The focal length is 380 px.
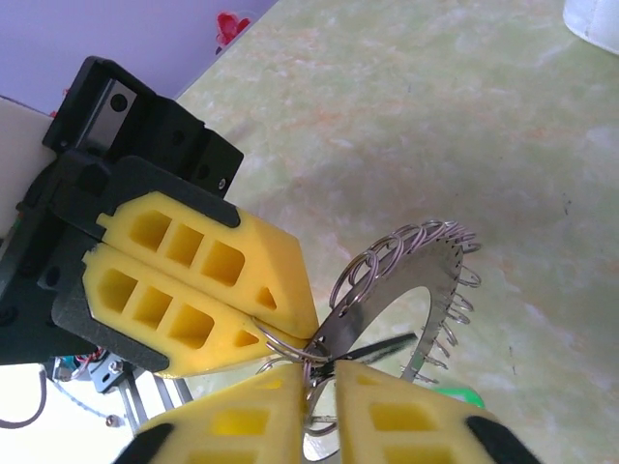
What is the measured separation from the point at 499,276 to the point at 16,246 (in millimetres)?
281

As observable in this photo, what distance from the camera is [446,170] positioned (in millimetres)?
330

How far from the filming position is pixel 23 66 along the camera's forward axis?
516mm

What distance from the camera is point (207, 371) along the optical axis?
102mm

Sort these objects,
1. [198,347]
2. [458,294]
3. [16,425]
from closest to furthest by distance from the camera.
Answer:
[198,347]
[458,294]
[16,425]

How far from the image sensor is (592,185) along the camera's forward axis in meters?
0.275

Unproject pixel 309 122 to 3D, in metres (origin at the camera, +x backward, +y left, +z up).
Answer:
(-0.425, 0.003, 0.125)

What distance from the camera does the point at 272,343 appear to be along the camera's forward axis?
0.324 feet

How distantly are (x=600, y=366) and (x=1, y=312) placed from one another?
0.302 metres

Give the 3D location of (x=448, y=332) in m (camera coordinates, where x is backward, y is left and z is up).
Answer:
(-0.259, -0.094, -0.069)

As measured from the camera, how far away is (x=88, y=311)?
0.106 m

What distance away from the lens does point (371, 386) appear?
76 millimetres

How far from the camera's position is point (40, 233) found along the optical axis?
0.113 metres

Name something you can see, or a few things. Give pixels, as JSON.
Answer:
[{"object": "black key", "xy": [379, 346]}, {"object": "keyring", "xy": [436, 271]}]

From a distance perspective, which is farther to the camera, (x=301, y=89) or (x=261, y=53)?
(x=261, y=53)

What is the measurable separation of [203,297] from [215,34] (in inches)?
25.52

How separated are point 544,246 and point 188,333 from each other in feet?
0.862

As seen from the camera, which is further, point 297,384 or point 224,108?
point 224,108
